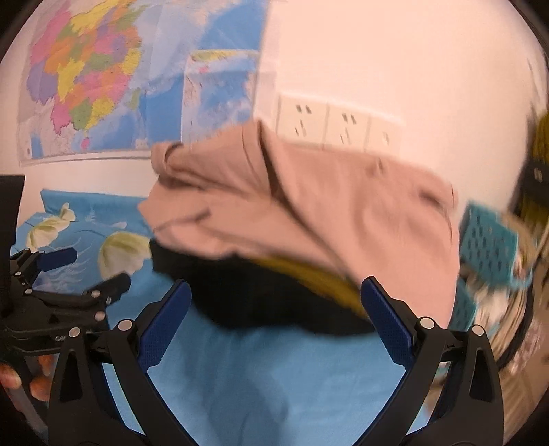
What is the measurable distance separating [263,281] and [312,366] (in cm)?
12.6

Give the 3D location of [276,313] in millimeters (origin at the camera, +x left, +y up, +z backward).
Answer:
(-3, -109, -243)

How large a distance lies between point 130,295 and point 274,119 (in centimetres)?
38.1

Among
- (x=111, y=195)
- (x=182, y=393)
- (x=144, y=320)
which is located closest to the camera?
(x=144, y=320)

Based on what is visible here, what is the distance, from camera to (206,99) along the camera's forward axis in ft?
1.051

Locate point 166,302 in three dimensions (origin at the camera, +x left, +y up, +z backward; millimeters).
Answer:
(49, -36, -83)

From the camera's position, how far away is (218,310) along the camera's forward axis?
0.249 metres

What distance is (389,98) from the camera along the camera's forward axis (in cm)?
31.6

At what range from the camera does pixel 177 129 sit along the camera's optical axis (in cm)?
34.3

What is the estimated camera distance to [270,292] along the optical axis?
0.246m

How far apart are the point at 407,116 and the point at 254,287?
0.435 m

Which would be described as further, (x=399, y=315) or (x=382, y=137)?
(x=382, y=137)

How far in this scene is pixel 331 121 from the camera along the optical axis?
1.125ft

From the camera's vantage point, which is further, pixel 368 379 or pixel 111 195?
pixel 111 195

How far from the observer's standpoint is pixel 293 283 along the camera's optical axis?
250 millimetres

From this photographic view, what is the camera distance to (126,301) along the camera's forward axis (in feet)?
0.795

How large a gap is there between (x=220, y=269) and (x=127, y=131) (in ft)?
1.180
